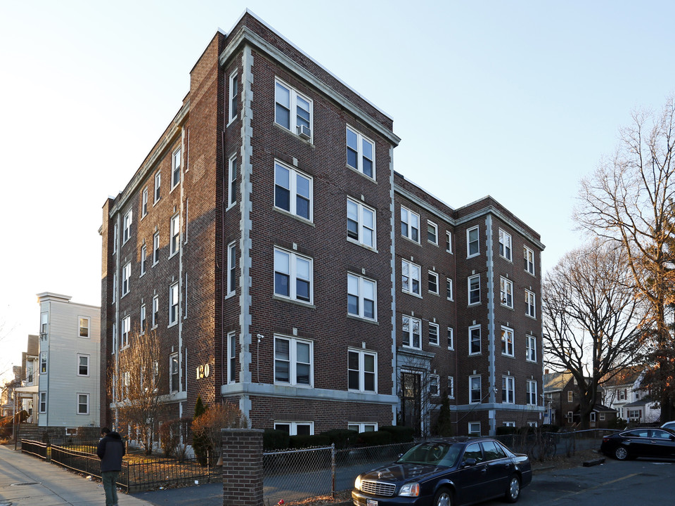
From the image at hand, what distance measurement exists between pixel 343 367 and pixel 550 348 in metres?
32.7

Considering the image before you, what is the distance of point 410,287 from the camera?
32353mm

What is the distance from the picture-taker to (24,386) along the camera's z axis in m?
53.5

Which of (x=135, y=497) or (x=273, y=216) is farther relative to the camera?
(x=273, y=216)

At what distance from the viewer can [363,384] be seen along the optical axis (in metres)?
23.9

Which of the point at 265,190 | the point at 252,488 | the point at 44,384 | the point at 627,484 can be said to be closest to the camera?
the point at 252,488

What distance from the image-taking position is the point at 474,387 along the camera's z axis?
34.8 m

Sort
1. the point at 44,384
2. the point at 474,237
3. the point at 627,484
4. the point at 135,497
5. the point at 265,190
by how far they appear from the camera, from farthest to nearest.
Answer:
the point at 44,384, the point at 474,237, the point at 265,190, the point at 627,484, the point at 135,497

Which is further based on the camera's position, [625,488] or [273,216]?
[273,216]

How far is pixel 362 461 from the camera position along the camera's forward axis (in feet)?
53.6

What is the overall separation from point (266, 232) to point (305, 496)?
9.78 m

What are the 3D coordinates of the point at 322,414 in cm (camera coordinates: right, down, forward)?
(-53, 562, 2157)

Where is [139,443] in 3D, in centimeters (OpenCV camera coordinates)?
(-870, 840, 2735)

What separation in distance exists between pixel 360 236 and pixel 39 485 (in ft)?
46.4

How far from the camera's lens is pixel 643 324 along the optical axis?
120 feet

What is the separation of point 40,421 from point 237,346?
31.8m

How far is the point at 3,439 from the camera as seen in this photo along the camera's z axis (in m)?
44.2

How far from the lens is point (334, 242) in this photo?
23692 millimetres

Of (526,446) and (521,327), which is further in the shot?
(521,327)

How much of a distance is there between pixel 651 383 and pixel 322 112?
2301 centimetres

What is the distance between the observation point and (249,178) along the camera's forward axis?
20.7 m

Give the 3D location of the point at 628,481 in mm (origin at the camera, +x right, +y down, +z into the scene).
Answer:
(8537, 6699, 18048)

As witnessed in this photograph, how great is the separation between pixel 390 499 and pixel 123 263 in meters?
28.1
